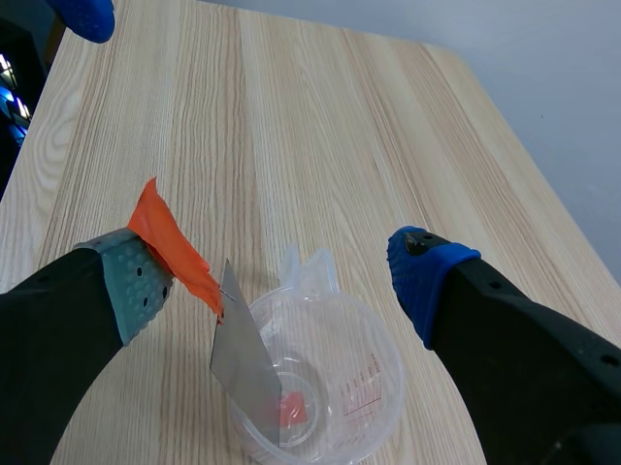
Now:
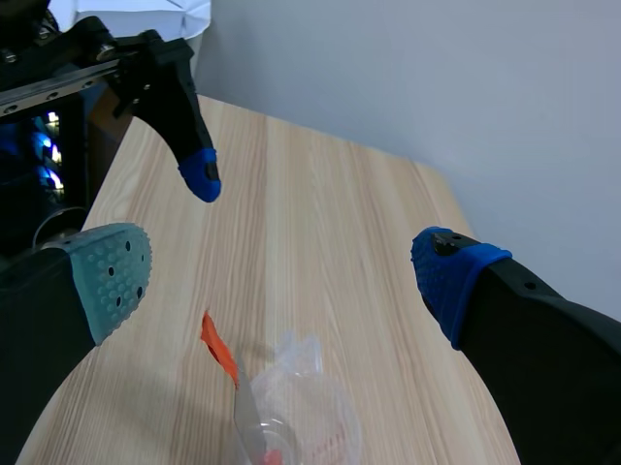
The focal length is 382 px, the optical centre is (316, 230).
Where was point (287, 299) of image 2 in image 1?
[288, 215]
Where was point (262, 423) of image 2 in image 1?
[274, 364]
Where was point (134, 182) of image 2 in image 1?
[77, 100]
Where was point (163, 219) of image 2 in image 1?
[120, 139]
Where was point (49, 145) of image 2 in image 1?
[12, 99]
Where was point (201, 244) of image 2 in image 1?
[172, 163]
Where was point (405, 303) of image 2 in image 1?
[433, 203]
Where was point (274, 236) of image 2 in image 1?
[262, 144]
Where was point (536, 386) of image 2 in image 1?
on the gripper
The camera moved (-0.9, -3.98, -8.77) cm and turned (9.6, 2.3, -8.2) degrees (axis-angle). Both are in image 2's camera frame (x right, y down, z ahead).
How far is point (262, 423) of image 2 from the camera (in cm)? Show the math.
Match in image 1: (274, 364)
Lens distortion: small
Without the rotation = (274, 364) rotated by (-9.6, -2.3, 8.2) degrees = (229, 433)
Parallax in x = 229 − 262 = -33 px
Pixels from centre = 229 − 316 = -87 px
Depth = (focal length × move right − pixels from centre × move ahead) ÷ parallax = (382 × (-0.9) − (-87) × (-8.77)) ÷ (-33) = (-343.8 − 762.99) ÷ (-33) = -1106.79 ÷ (-33) = 33.5 cm
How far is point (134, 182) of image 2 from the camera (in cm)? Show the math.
Match in image 1: (77, 100)
Lens distortion: small
Without the rotation = (77, 100) rotated by (-9.6, -2.3, 8.2) degrees = (84, 133)
Parallax in x = 84 − 134 = -50 px
Pixels from centre = 84 − 316 = -232 px
Depth = (focal length × move right − pixels from centre × move ahead) ÷ parallax = (382 × (-0.9) − (-232) × (-8.77)) ÷ (-50) = (-343.8 − 2034.64) ÷ (-50) = -2378.44 ÷ (-50) = 47.6 cm
